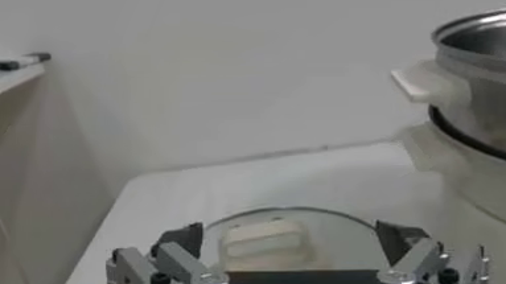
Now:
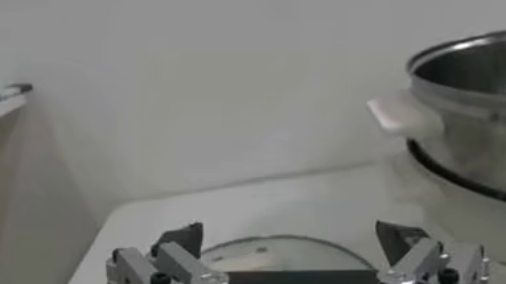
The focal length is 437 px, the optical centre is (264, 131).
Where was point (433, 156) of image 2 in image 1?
[458, 125]
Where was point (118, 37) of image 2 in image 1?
[137, 7]
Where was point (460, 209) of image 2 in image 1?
[483, 177]
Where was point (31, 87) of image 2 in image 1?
[49, 57]
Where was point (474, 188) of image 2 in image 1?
[500, 155]
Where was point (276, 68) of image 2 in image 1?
[295, 41]
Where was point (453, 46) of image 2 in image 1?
[480, 20]
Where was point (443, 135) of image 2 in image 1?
[469, 103]
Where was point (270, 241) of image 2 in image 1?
[287, 212]
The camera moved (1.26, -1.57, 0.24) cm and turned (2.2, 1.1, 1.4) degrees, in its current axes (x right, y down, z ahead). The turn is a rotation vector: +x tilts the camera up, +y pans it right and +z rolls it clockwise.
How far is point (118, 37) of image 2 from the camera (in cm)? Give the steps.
Same point in image 1: (137, 7)
Lens distortion: small
Corrected for the turn = (137, 7) rotated by (-2.2, -1.1, -1.4) degrees = (126, 27)
Parallax in y = 27 − 37 = -10 px
Pixels from centre = 27 − 131 = -104 px
Depth = (focal length × move down − pixels from centre × move ahead) ÷ parallax = (437 × (-1.57) − (-104) × 0.24) ÷ (-10) = (-686.09 − (-24.96)) ÷ (-10) = -661.13 ÷ (-10) = 66.1 cm
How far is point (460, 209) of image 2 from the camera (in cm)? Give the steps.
Same point in image 1: (483, 177)
Lens distortion: small
Corrected for the turn = (483, 177) rotated by (-2.2, -1.1, -1.4) degrees = (475, 188)
Parallax in y = 188 − 209 = -21 px
Pixels from centre = 188 − 131 = 57 px
Depth = (focal length × move down − pixels from centre × move ahead) ÷ parallax = (437 × (-1.57) − 57 × 0.24) ÷ (-21) = (-686.09 − 13.68) ÷ (-21) = -699.77 ÷ (-21) = 33.3 cm
